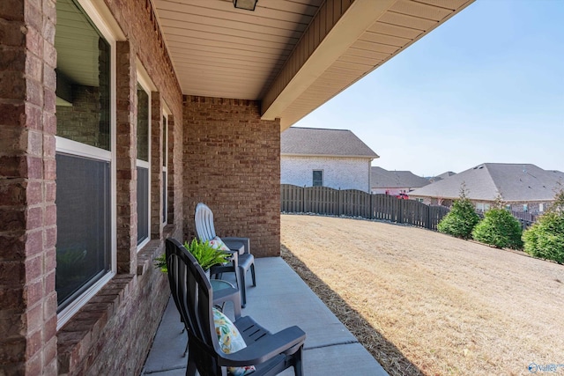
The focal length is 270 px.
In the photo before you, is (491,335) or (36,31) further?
(491,335)

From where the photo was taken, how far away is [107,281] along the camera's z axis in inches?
64.5

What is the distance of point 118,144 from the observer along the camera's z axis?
1.78m

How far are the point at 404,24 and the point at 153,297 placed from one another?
3.32 metres

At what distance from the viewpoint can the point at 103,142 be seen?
5.35ft

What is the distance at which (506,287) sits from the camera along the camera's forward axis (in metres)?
5.08

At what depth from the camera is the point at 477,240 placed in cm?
970

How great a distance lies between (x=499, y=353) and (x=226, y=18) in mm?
4299

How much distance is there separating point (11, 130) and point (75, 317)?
2.97ft

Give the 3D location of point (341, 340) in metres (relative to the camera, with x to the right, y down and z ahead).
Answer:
(0.59, 1.52, 2.65)

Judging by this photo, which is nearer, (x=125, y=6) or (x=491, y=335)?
(x=125, y=6)

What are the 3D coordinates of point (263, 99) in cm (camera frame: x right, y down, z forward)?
(-34, -166, 504)

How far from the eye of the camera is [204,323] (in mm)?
1361

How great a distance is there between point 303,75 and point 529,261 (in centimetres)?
876

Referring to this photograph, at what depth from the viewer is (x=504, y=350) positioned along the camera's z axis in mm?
2826

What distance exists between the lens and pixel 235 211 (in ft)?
17.3

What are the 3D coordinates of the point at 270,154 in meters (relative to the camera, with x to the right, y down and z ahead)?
(-0.24, -0.68, 5.43)

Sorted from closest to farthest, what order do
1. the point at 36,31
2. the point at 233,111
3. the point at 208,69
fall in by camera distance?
the point at 36,31
the point at 208,69
the point at 233,111

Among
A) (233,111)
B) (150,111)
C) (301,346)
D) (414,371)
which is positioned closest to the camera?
(301,346)

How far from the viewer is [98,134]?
157cm

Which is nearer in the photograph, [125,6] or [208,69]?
[125,6]

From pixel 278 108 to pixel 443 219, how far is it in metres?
9.69

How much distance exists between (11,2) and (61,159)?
618mm
